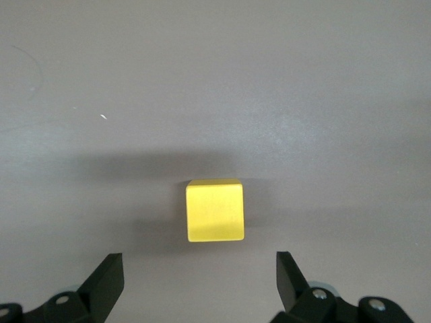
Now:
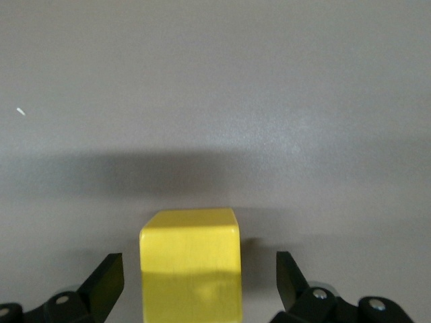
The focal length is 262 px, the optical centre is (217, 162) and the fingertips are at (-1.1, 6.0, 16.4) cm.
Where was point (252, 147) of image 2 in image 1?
[251, 139]
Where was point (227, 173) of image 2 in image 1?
[235, 156]
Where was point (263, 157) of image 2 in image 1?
[258, 146]
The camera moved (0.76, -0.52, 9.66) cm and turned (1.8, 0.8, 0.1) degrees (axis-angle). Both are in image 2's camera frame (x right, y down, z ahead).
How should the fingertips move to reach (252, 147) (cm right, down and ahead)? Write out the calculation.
Match in image 1: (251, 139)
Lens distortion: small
Corrected for the turn = (251, 139) rotated by (-1.8, -0.8, -0.1) degrees = (247, 147)
Disparity in x = 247 - 252 = -5 px, too small to triangulate
Depth ≈ 17.3 cm
Right of the camera = (x - centre x) × depth / focal length = (252 - 217) × 17.3 / 262 = 2.3 cm
Down from the camera = (y - centre y) × depth / focal length = (147 - 162) × 17.3 / 262 = -1.0 cm
From the fingertips = (right, down, depth) - fingertips = (2.3, -1.0, 17.3) - (-1.1, 6.0, 16.4) = (3.4, -7.0, 0.9) cm
Between the fingers? no
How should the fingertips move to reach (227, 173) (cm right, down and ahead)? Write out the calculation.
Match in image 1: (235, 156)
Lens distortion: small
Corrected for the turn = (235, 156) rotated by (-1.8, -0.8, -0.1) degrees = (231, 164)
Disparity in y = 164 - 173 = -9 px, too small to triangulate
Depth ≈ 17.3 cm
Right of the camera = (x - centre x) × depth / focal length = (227 - 217) × 17.3 / 262 = 0.7 cm
Down from the camera = (y - centre y) × depth / focal length = (173 - 162) × 17.3 / 262 = 0.7 cm
From the fingertips = (right, down, depth) - fingertips = (0.7, 0.7, 17.3) - (-1.1, 6.0, 16.4) = (1.8, -5.3, 0.9) cm
Between the fingers? no
